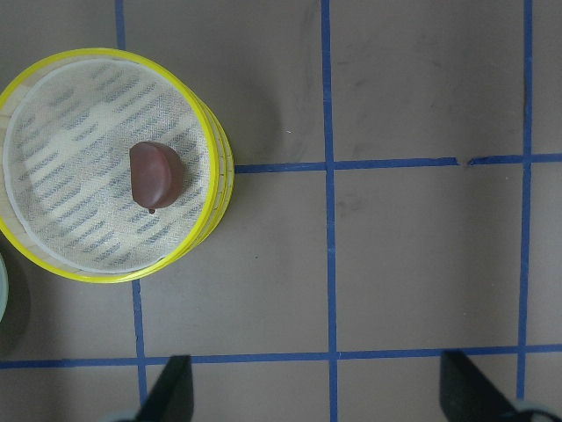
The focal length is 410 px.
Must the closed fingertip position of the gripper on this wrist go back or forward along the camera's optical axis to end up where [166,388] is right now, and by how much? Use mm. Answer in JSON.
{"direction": "back", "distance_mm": 40}

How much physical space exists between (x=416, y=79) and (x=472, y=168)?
12.6 centimetres

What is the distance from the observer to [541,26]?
0.47m

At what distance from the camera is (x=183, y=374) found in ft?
0.43

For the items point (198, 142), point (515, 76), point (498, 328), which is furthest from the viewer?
point (498, 328)

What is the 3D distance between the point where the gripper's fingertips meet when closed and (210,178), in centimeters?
24.1

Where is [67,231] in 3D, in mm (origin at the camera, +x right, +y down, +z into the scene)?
(-223, 24, 412)

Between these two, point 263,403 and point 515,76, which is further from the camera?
point 263,403

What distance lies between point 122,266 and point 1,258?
0.617ft

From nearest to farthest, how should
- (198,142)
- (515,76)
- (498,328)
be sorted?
1. (198,142)
2. (515,76)
3. (498,328)

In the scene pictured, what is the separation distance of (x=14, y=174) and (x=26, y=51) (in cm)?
17.9

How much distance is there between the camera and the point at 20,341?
515 millimetres

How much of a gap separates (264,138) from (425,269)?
0.25 metres

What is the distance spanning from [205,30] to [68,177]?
226 mm

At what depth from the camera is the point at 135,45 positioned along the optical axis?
0.48 meters

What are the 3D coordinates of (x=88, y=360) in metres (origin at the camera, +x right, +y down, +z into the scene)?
(-0.253, 0.195, 0.517)

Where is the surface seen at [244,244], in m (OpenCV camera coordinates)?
(-0.051, 0.045, 0.499)

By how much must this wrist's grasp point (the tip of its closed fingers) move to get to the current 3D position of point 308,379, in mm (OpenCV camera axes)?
(18, 157, 356)

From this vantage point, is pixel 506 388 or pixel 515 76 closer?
pixel 515 76

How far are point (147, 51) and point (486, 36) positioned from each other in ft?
1.30

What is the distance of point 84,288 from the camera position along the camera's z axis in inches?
19.97

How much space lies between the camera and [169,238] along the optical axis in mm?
412

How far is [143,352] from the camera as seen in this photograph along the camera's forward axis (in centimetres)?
51.5

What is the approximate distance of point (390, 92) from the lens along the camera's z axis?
0.48 meters

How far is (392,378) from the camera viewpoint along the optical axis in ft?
1.69

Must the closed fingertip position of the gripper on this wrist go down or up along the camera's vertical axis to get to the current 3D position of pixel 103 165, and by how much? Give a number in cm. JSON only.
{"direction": "up", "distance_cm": 10.3}
